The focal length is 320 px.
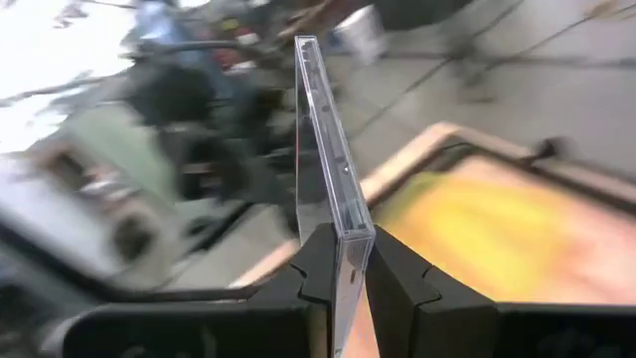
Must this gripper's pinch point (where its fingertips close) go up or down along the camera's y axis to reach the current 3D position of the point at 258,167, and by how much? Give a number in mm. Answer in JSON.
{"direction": "up", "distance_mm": 31}

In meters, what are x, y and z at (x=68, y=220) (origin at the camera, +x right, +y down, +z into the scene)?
(-2.763, 0.427, 3.521)

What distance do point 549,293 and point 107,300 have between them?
27.14 inches

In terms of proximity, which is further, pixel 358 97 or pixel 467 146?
pixel 358 97

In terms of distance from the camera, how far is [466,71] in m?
2.623

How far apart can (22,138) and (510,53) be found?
189.53 inches

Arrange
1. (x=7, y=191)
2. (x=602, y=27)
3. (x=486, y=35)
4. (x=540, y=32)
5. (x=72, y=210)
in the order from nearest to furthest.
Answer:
1. (x=602, y=27)
2. (x=540, y=32)
3. (x=486, y=35)
4. (x=7, y=191)
5. (x=72, y=210)

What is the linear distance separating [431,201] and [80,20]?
4259mm

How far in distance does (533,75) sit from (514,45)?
1.873 feet

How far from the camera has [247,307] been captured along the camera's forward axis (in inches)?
1.36

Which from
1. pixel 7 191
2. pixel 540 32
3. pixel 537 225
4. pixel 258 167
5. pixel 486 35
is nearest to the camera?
pixel 258 167

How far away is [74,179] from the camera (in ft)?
12.156

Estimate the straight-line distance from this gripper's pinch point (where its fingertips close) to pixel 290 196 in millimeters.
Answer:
175

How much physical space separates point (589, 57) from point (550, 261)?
220.8 cm

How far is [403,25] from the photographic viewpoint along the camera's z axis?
3.758 meters

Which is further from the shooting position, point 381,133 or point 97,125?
point 97,125

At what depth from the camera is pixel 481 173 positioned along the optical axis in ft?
2.014

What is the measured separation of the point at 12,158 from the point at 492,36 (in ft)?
16.291

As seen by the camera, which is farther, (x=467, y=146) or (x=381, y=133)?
(x=381, y=133)

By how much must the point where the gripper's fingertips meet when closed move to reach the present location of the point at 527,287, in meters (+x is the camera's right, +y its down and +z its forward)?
(0.268, 0.124, 0.318)

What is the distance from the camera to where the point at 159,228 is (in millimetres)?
4218

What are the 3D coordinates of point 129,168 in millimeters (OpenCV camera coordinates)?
(-2301, -157, 3903)

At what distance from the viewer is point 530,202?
1.679 feet

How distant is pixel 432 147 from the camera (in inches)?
29.28

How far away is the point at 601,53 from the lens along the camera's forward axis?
6.306 feet

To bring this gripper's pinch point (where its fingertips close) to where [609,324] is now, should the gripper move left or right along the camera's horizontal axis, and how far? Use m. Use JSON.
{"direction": "right", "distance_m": 0.021}

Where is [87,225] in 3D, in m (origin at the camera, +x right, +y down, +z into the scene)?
(-2.639, 0.500, 3.655)
